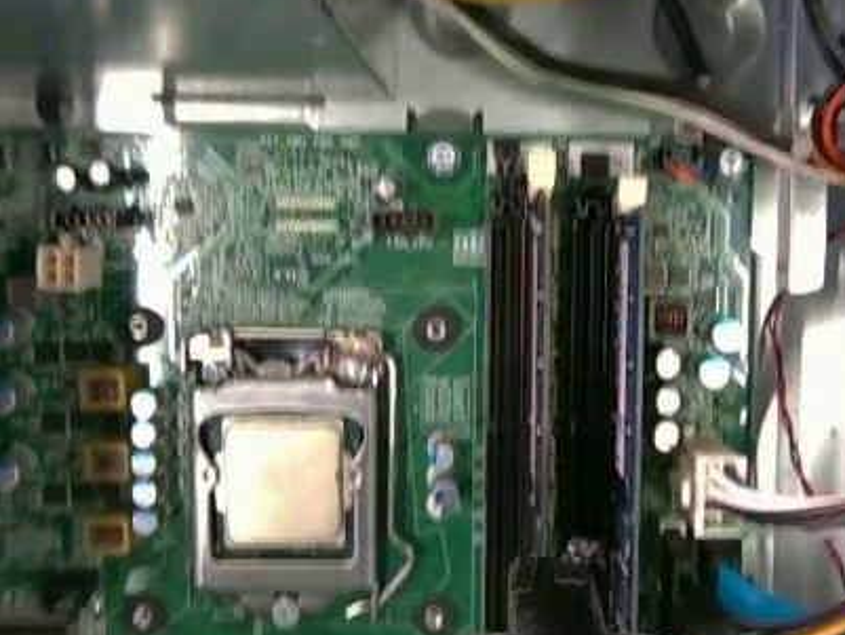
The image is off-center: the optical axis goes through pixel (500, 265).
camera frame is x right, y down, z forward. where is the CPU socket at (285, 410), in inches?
[-2.1, 1.4, 8.2]
